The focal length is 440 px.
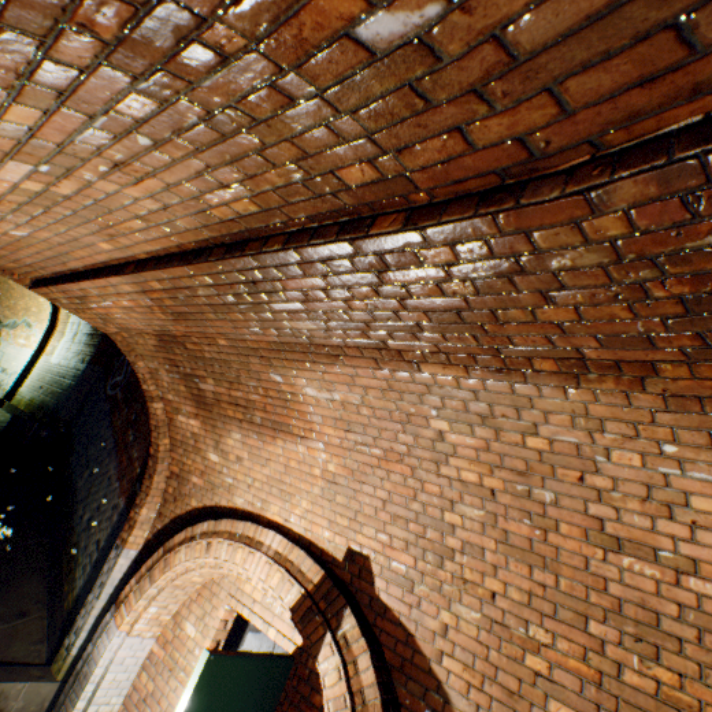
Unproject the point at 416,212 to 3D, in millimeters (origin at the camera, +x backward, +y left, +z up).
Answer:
(-1455, -200, 467)

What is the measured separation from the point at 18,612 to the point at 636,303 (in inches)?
318

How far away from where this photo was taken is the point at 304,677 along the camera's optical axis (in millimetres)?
3788

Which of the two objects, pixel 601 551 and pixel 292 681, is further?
pixel 292 681

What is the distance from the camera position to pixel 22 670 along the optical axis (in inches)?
197

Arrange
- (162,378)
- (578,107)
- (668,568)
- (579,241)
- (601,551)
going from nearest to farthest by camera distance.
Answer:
(578,107) → (579,241) → (668,568) → (601,551) → (162,378)

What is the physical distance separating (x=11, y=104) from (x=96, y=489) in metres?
7.58

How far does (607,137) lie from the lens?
1.03 metres

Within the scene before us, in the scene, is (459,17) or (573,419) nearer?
(459,17)

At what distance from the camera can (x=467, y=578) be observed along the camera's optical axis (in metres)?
2.97

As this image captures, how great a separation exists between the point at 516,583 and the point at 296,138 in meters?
2.81

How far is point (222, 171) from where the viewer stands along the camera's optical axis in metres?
1.57

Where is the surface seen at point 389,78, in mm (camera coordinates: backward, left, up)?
(-994, -75, 612)

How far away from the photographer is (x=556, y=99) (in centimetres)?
97

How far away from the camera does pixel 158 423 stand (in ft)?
19.3

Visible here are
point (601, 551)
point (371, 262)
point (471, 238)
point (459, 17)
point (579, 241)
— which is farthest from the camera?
point (601, 551)

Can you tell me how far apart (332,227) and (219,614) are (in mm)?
4610

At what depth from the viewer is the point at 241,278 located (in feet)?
7.57

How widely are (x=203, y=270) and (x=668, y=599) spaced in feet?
9.71

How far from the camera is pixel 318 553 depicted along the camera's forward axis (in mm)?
3951

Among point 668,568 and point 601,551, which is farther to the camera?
point 601,551

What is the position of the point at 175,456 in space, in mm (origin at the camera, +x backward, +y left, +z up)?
(-5857, 2416, -1361)

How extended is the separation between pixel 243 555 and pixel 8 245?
10.8ft
